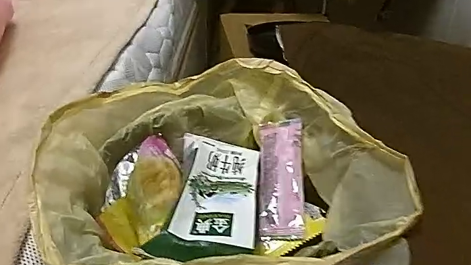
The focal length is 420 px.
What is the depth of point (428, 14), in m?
1.603
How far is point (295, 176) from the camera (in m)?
0.323
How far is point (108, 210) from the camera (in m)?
0.262
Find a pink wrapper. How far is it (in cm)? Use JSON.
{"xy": [281, 191], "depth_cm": 31.4}
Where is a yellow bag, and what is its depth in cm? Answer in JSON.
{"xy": [367, 185], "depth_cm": 28.0}
